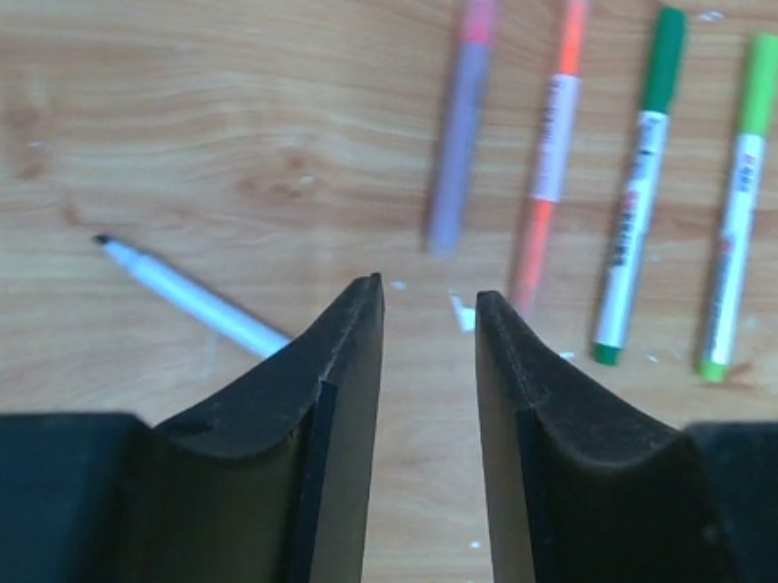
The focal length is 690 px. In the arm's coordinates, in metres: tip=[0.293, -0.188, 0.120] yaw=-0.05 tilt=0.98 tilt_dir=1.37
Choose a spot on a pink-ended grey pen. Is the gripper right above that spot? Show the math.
Pink-ended grey pen: at (479, 25)
Where the gripper would land: (369, 290)
Gap right in the image ≈ 0.036 m
Gap up in the image ≈ 0.097 m
Image right, in the arm's axes = (cos(yaw), sin(yaw)) = (cos(-0.05), sin(-0.05)) = (0.999, -0.050)
Image up, in the arm's axes = (-sin(yaw), cos(yaw)) = (0.050, 0.999)
Move = gap right × image right + gap up × image up = 0.036 × (0.999, -0.050) + 0.097 × (0.050, 0.999) = (0.041, 0.095) m
Target = tip + move = (0.293, -0.188) + (0.041, 0.095) = (0.334, -0.093) m
Length of the move = √(0.041² + 0.095²) = 0.103 m
Lined up (within 0.02 m)? 0.103 ≥ 0.02, so no
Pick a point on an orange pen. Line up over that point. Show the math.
Orange pen: at (565, 81)
Where the gripper would land: (369, 290)
Gap right in the image ≈ 0.070 m
Gap up in the image ≈ 0.080 m
Image right, in the arm's axes = (cos(yaw), sin(yaw)) = (cos(-0.05), sin(-0.05)) = (0.999, -0.050)
Image up, in the arm's axes = (-sin(yaw), cos(yaw)) = (0.050, 0.999)
Move = gap right × image right + gap up × image up = 0.070 × (0.999, -0.050) + 0.080 × (0.050, 0.999) = (0.074, 0.076) m
Target = tip + move = (0.293, -0.188) + (0.074, 0.076) = (0.367, -0.112) m
Length of the move = √(0.074² + 0.076²) = 0.106 m
Lined up already (within 0.02 m)? 0.106 ≥ 0.02, so no
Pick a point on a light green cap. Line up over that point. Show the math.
Light green cap: at (764, 64)
Where the gripper would land: (369, 290)
Gap right in the image ≈ 0.157 m
Gap up in the image ≈ 0.093 m
Image right, in the arm's axes = (cos(yaw), sin(yaw)) = (cos(-0.05), sin(-0.05)) = (0.999, -0.050)
Image up, in the arm's axes = (-sin(yaw), cos(yaw)) = (0.050, 0.999)
Move = gap right × image right + gap up × image up = 0.157 × (0.999, -0.050) + 0.093 × (0.050, 0.999) = (0.161, 0.085) m
Target = tip + move = (0.293, -0.188) + (0.161, 0.085) = (0.454, -0.103) m
Length of the move = √(0.161² + 0.085²) = 0.182 m
Lined up already (within 0.02 m)? 0.182 ≥ 0.02, so no
